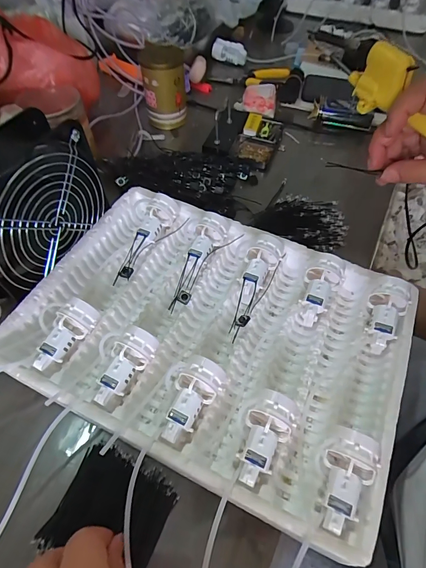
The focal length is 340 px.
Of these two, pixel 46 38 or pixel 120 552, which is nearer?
pixel 120 552

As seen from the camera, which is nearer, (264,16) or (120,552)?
(120,552)

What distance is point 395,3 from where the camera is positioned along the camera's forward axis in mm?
789

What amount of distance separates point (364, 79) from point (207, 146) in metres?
0.25

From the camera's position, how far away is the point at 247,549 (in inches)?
11.09

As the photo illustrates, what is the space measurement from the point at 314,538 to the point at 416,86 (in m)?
0.34

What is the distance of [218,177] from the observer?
47.3 centimetres

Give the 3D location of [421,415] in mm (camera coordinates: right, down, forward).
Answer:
(233, 147, 378)

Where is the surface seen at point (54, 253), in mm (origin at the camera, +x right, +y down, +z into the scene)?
(-161, -31, 342)

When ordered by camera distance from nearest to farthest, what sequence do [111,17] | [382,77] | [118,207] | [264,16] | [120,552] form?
[120,552] < [382,77] < [118,207] < [111,17] < [264,16]

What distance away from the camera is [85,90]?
496 millimetres

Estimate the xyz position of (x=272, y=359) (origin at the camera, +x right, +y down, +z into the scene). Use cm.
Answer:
(5.6, 7.1, 31.5)

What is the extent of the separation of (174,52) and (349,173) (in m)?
0.36

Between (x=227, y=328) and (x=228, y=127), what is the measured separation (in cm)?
33.6

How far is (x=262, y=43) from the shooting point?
2.535ft

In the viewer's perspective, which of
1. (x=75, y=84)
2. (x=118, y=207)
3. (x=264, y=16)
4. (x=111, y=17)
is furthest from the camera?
(x=264, y=16)

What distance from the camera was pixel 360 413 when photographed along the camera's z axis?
30.5 centimetres

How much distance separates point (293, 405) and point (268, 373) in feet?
0.15

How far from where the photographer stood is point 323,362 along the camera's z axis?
33.2 centimetres

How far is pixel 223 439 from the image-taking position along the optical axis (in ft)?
0.96

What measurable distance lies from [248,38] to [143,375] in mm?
791

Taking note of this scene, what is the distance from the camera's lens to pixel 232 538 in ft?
0.94

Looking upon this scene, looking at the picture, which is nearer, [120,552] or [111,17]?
[120,552]
